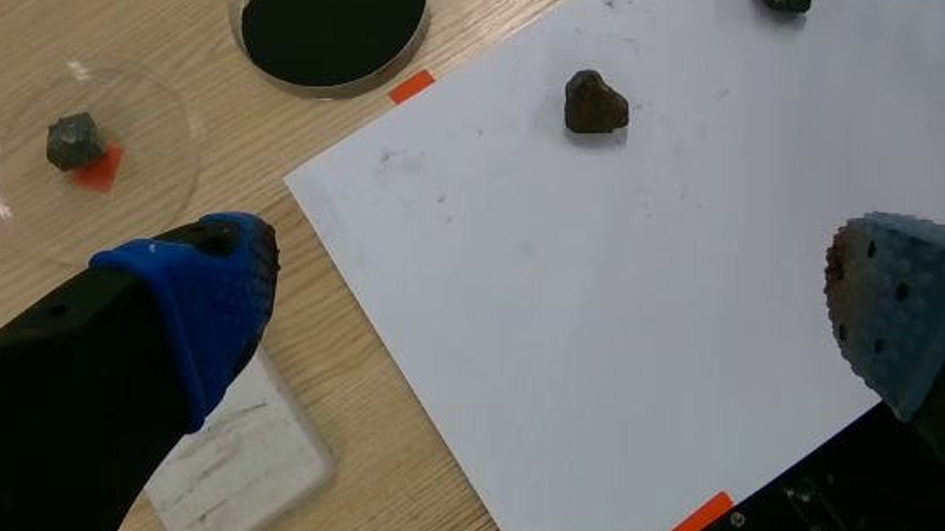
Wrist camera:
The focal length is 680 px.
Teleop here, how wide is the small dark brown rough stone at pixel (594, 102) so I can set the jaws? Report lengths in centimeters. 2.5
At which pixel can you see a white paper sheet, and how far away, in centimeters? (663, 343), 26.7 cm
